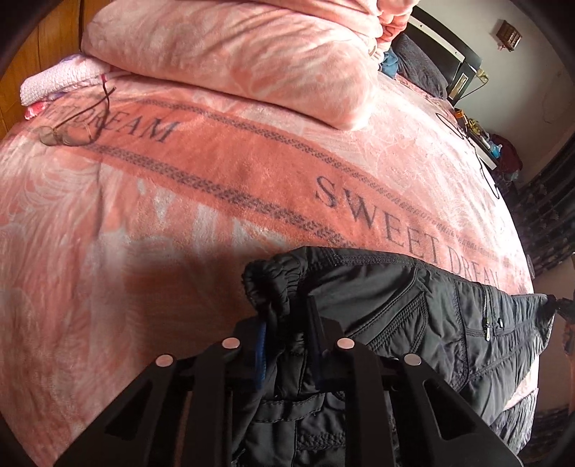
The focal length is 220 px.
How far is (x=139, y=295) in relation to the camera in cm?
13.0

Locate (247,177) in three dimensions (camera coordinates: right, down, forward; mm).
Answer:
(-37, -63, 200)

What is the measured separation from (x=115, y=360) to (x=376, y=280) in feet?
0.703

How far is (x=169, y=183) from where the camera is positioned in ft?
0.572

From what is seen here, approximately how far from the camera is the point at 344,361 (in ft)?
0.231

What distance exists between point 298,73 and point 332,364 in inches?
12.02

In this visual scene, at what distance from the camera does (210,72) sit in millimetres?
225

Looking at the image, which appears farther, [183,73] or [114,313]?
[183,73]

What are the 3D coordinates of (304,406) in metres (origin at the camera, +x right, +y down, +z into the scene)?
(0.013, 0.114, 0.125)

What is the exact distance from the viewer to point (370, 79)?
242 mm

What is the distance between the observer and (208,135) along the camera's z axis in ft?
0.703

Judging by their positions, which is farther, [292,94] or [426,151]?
[426,151]

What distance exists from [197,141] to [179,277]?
150 mm

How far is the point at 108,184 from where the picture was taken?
0.156 metres

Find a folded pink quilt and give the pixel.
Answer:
(233, 54)

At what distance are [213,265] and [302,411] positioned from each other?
0.414 feet

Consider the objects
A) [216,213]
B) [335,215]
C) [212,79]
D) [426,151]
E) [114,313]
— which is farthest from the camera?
[426,151]

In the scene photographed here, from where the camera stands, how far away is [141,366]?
0.108m
